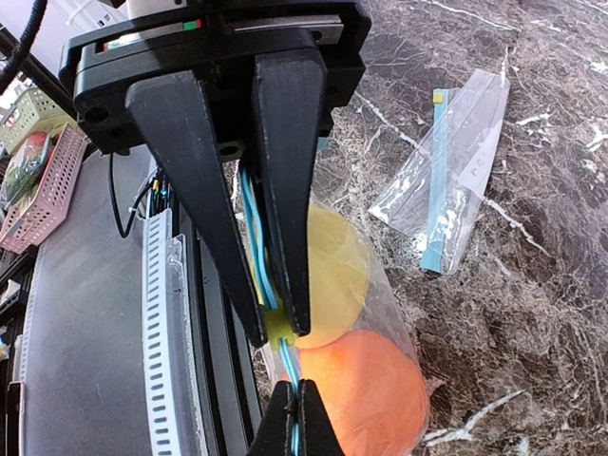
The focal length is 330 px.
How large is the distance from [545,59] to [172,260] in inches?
18.92

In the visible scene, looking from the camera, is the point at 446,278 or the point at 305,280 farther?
the point at 446,278

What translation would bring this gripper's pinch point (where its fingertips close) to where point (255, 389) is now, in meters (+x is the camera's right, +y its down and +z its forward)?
(-0.032, 0.074, 0.141)

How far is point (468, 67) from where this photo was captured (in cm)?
29.8

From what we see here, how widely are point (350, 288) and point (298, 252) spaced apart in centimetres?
5.0

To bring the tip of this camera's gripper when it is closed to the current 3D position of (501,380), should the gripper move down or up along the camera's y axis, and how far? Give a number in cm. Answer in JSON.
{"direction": "down", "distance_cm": 4.5}

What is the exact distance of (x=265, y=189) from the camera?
88mm

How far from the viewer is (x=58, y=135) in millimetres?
630

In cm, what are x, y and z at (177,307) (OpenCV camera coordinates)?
(-11.8, 7.8, 30.5)

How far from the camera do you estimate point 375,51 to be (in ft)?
1.235

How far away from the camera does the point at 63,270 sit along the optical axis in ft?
1.490

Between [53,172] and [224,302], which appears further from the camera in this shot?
[53,172]

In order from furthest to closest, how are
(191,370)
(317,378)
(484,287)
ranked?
(191,370), (484,287), (317,378)

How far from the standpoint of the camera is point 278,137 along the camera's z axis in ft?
0.261

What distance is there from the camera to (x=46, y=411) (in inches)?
12.63

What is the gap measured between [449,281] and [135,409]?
312 mm

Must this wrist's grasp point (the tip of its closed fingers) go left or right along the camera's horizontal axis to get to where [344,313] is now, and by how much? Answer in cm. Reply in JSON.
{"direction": "right", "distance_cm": 1.9}

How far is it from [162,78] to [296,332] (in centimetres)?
7.8

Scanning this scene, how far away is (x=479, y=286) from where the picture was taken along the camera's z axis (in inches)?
7.89

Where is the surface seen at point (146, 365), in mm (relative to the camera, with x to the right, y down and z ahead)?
(-150, 137, 286)

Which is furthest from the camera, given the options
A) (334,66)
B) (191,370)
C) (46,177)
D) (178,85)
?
(46,177)

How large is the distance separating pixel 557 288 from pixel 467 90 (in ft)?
0.658

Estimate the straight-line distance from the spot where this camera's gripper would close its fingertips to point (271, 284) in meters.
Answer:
0.036

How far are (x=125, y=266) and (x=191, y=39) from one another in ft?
1.204

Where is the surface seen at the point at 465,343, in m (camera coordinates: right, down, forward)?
(0.113, 0.076, 0.187)

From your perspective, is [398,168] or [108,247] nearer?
[398,168]

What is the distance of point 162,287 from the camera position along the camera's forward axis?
0.327 meters
